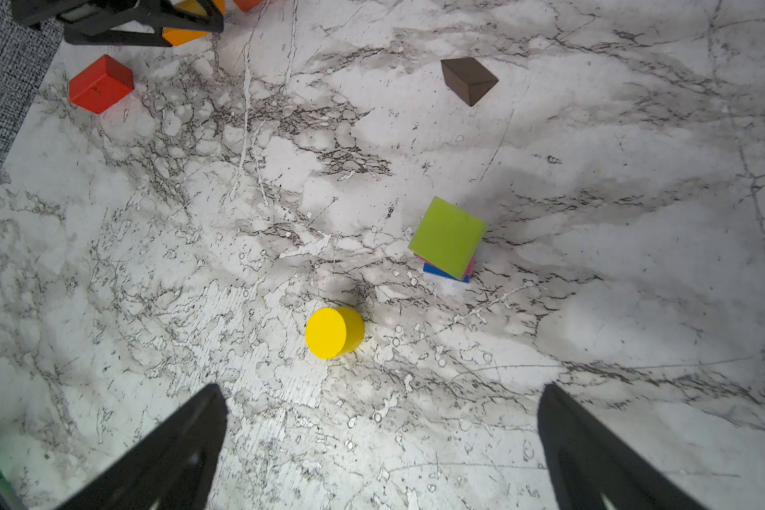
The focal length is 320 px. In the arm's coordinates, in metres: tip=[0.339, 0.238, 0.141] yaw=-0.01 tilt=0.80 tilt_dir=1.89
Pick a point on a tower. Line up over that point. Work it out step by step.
Tower: at (448, 237)
Spot straight below the gripper: (441, 356)
Offset right in the picture ≈ 0.016 m
Offset up in the picture ≈ 0.060 m
Picture right, in the arm's axes = (cos(yaw), sin(yaw)) = (cos(-0.01), sin(-0.01)) = (1.000, -0.010)
Picture up, in the arm's axes = (-sin(yaw), cos(yaw)) = (0.010, 1.000)
Move = offset right * picture right + offset up * picture up = 0.016 * (1.000, -0.010) + 0.060 * (0.010, 1.000) = (0.017, 0.060) m
Target = tip + move = (0.339, 0.238) + (0.017, 0.060) = (0.356, 0.298) m
Length of the move = sqrt(0.017^2 + 0.060^2) = 0.062 m
Already lined up (within 0.02 m)? 0.062 >= 0.02, so no
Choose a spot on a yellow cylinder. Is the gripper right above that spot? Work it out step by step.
Yellow cylinder: at (334, 332)
Spot straight below the gripper: (441, 356)
Offset right in the picture ≈ -0.062 m
Offset up in the picture ≈ 0.015 m
Picture right, in the arm's axes = (cos(yaw), sin(yaw)) = (cos(-0.01), sin(-0.01)) = (1.000, -0.010)
Picture up, in the arm's axes = (-sin(yaw), cos(yaw)) = (0.010, 1.000)
Move = offset right * picture right + offset up * picture up = -0.062 * (1.000, -0.010) + 0.015 * (0.010, 1.000) = (-0.062, 0.016) m
Target = tip + move = (0.339, 0.238) + (-0.062, 0.016) = (0.277, 0.254) m
Length of the move = sqrt((-0.062)^2 + 0.016^2) = 0.064 m
Lined up (within 0.02 m)? 0.064 >= 0.02, so no
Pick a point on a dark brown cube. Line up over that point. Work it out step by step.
Dark brown cube: at (469, 79)
Spot straight below the gripper: (441, 356)
Offset right in the picture ≈ 0.032 m
Offset up in the picture ≈ 0.169 m
Picture right, in the arm's axes = (cos(yaw), sin(yaw)) = (cos(-0.01), sin(-0.01)) = (1.000, -0.010)
Picture up, in the arm's axes = (-sin(yaw), cos(yaw)) = (0.010, 1.000)
Move = offset right * picture right + offset up * picture up = 0.032 * (1.000, -0.010) + 0.169 * (0.010, 1.000) = (0.034, 0.169) m
Target = tip + move = (0.339, 0.238) + (0.034, 0.169) = (0.373, 0.407) m
Length of the move = sqrt(0.034^2 + 0.169^2) = 0.172 m
Already lined up (within 0.02 m)? 0.172 >= 0.02, so no
